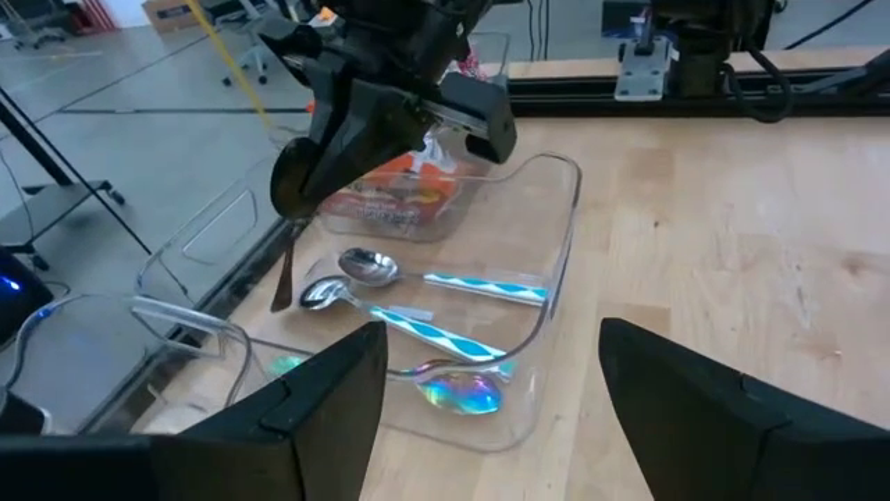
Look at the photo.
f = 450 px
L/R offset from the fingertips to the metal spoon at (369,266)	Left 7.7 centimetres
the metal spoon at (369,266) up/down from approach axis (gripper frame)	Down 8.1 centimetres
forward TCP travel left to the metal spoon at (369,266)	25.2 centimetres
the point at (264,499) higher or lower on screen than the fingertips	Lower
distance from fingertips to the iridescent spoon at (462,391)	19.6 centimetres
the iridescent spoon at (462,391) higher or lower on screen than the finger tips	Lower
